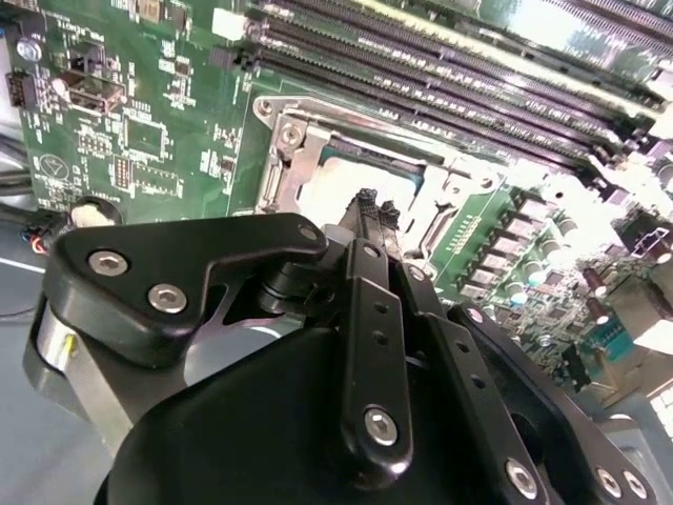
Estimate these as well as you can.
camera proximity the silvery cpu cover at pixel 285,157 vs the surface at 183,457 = the surface at 183,457
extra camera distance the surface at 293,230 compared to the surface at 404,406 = 4.3 cm
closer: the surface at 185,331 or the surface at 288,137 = the surface at 185,331
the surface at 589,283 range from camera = 19.5 cm
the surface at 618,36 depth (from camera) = 13.3 cm
